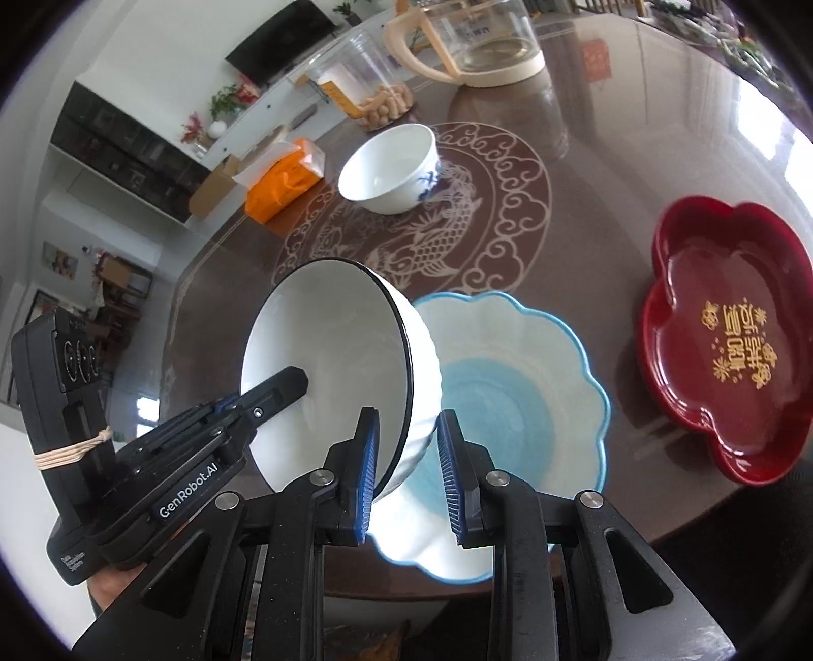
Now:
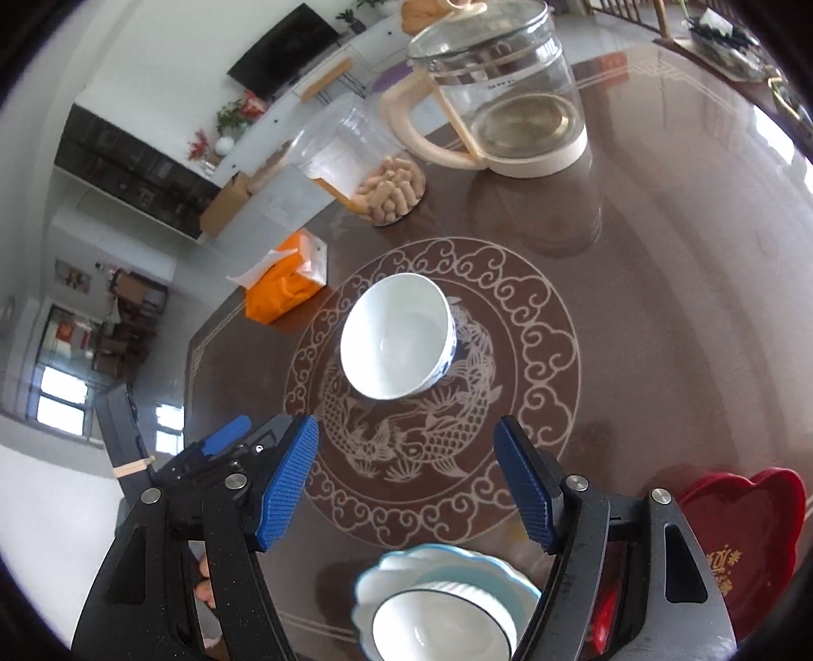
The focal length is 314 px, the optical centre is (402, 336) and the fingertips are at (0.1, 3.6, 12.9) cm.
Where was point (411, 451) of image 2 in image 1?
[400, 266]
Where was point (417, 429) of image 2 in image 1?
[405, 247]
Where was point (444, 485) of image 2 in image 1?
[434, 286]
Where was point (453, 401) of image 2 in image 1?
[439, 218]
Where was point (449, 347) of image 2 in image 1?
[434, 157]
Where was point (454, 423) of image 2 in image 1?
[441, 232]
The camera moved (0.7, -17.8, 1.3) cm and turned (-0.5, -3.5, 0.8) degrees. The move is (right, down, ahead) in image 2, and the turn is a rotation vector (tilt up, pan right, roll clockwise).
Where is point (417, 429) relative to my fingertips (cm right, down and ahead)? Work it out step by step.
Match in image 1: (405, 247)
Lens distortion: small
With the camera's turn undone = (405, 247) rotated by (0.5, 3.5, -0.8) degrees = (423, 244)
Shift in y = 244 − 429 = -185 px
Pixels from centre = 244 − 336 = -92 px
Depth = (focal length × move down − pixels from centre × move ahead) ÷ shift = (314 × (-17.8) − (-92) × 1.3) ÷ (-185) = (-5589.2 − (-119.6)) ÷ (-185) = -5469.6 ÷ (-185) = 29.6 cm
Right of the camera ≈ 1.5 cm
Down from the camera ≈ 9.1 cm
From the fingertips = (right, down, depth) − fingertips = (1.5, 9.1, 29.6) − (0.1, 3.6, 12.9) = (1.4, 5.5, 16.7) cm
Between the fingers? no
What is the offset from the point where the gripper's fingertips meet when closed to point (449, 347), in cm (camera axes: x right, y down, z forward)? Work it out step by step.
Match in image 1: (434, 157)
Lens distortion: too large to triangulate
Estimated depth ≈ 24.2 cm
Right of the camera = (x − centre x) × depth ÷ focal length = (449 − 402) × 24.2 ÷ 314 = 3.6 cm
Down from the camera = (y − centre y) × depth ÷ focal length = (347 − 336) × 24.2 ÷ 314 = 0.8 cm
From the fingertips = (right, down, depth) − fingertips = (3.6, 0.8, 24.2) − (0.1, 3.6, 12.9) = (3.5, -2.8, 11.3) cm
Between the fingers? no
